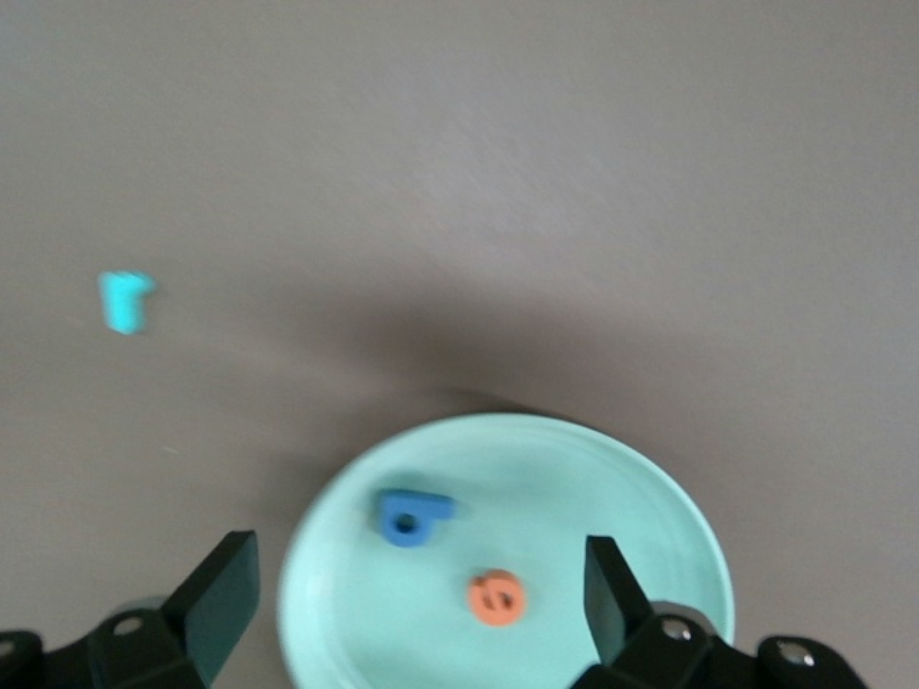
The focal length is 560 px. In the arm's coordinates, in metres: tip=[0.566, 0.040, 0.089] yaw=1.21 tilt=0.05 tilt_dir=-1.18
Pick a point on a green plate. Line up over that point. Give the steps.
Green plate: pixel (375, 616)
Where the gripper would land: (444, 453)
Gap right in the image ≈ -0.035 m
Gap up in the image ≈ -0.088 m
Image right, in the arm's axes = (cos(yaw), sin(yaw)) = (cos(1.21), sin(1.21)) = (0.353, 0.936)
Image up, in the arm's axes = (-sin(yaw), cos(yaw)) = (-0.936, 0.353)
Move = gap right × image right + gap up × image up = -0.035 × (0.353, 0.936) + (-0.088) × (-0.936, 0.353) = (0.070, -0.064) m
Goal = tip + move = (0.566, 0.040) + (0.070, -0.064) = (0.636, -0.024) m
Distance to move = √(0.070² + (-0.064)²) = 0.095 m
Lined up before moving (within 0.02 m)? 0.095 ≥ 0.02, so no
